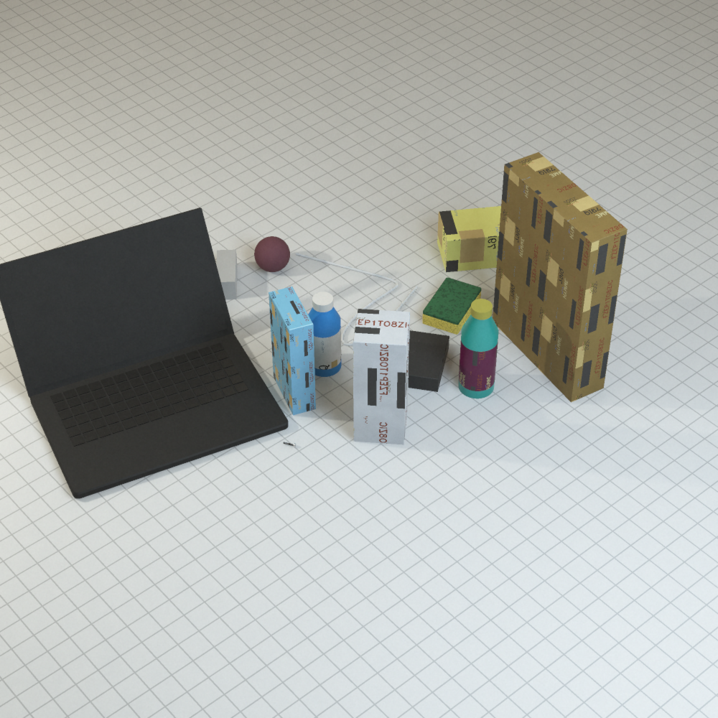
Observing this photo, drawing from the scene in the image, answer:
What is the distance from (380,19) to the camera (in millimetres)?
2977

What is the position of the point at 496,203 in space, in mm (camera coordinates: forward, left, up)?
(2538, -231, 261)

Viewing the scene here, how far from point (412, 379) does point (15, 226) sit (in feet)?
2.46

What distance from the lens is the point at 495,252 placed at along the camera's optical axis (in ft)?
7.85

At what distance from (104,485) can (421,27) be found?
1.30m

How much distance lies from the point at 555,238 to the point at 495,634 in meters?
0.55

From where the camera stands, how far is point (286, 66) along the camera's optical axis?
285.2 centimetres

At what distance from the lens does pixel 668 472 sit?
209.0cm

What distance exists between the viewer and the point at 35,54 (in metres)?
2.89

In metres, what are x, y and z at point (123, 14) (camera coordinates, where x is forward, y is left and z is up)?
(2.994, 0.467, 0.682)

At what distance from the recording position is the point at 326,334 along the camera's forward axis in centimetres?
217.3

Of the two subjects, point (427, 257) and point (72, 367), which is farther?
point (427, 257)

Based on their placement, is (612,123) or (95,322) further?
(612,123)

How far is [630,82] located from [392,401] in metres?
1.04

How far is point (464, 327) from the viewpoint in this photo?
2.13 meters

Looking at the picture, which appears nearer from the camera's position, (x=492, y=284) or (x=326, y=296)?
(x=326, y=296)

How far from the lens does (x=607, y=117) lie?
8.938ft
